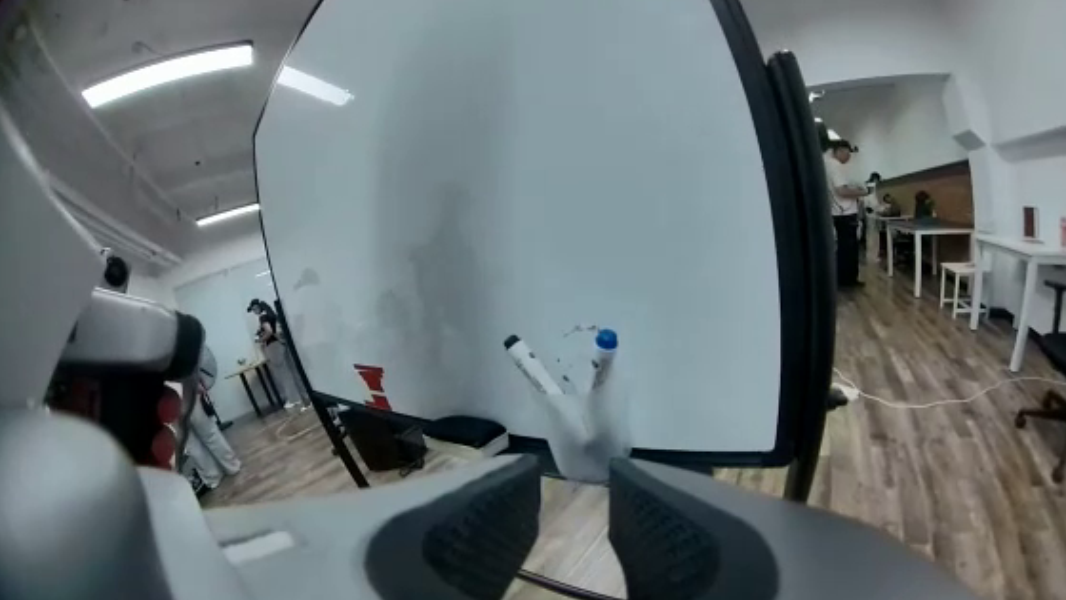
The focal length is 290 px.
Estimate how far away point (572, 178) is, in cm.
23.7
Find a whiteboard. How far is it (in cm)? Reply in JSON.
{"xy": [505, 136], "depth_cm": 24.8}
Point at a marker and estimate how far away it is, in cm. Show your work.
Position in the image: (526, 360)
Edge pixels: (509, 338), (550, 393)
Apparent size = sqrt((550 - 509)**2 + (393 - 338)**2) = 69 px
Physical size ~ 5.9 cm
Distance from the camera = focal length * physical size / apparent size = 290 * 5.9 / 69 = 24.8 cm
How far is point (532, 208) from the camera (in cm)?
26.1
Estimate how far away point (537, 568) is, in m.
0.900
